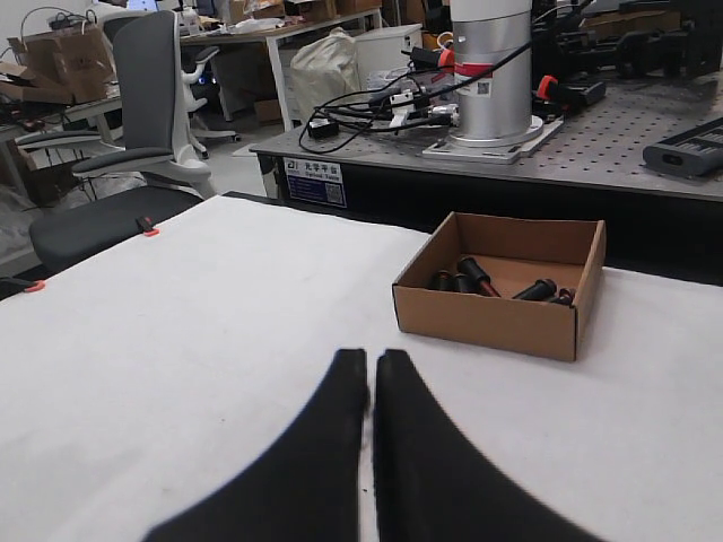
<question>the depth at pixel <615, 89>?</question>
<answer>888 mm.</answer>
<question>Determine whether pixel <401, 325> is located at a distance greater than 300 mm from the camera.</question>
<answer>Yes.</answer>
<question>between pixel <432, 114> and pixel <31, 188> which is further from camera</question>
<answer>Pixel <31, 188>.</answer>
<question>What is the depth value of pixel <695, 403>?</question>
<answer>374 mm.</answer>
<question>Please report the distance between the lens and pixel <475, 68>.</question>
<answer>682 mm.</answer>
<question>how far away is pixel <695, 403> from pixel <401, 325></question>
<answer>226 mm.</answer>
